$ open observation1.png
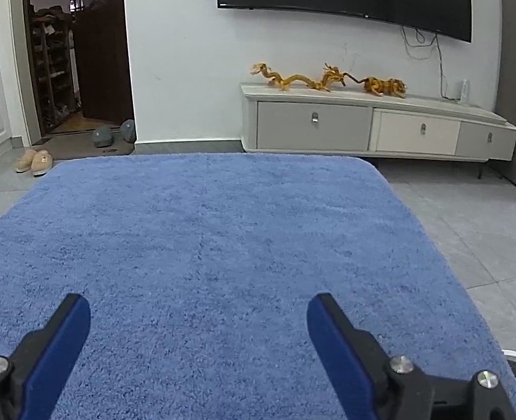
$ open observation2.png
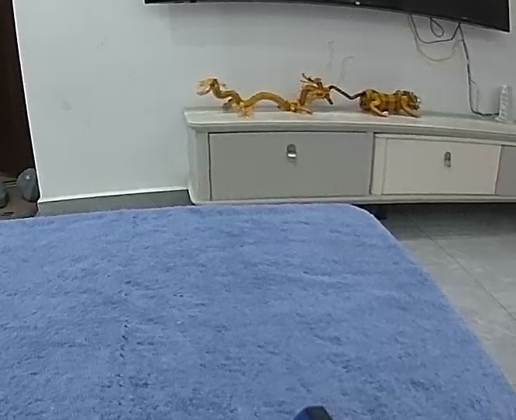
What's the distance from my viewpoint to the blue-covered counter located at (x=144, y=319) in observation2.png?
~36.4cm

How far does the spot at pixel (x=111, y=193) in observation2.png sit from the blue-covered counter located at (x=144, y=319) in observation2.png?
~154.9cm

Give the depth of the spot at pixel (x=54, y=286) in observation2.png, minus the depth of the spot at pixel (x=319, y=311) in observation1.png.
30.2cm

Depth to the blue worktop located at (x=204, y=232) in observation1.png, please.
~37.8cm

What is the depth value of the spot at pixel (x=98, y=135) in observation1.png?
~196.3cm

